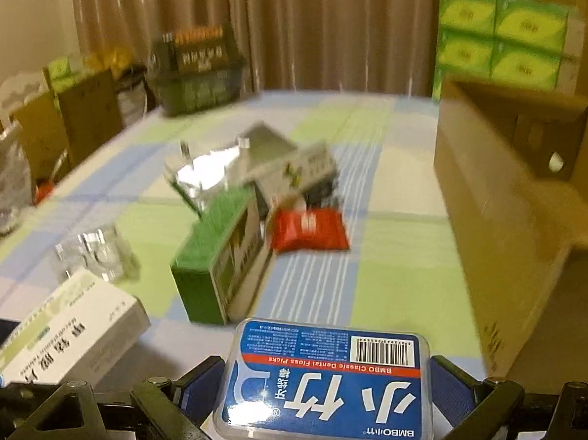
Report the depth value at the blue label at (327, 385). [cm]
12.2 cm.
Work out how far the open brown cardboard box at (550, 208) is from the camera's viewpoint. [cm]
Estimated at 14.7 cm.
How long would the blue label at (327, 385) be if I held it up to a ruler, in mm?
Probably 66 mm.
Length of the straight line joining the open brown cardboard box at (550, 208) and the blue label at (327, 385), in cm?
12.6 cm or so.
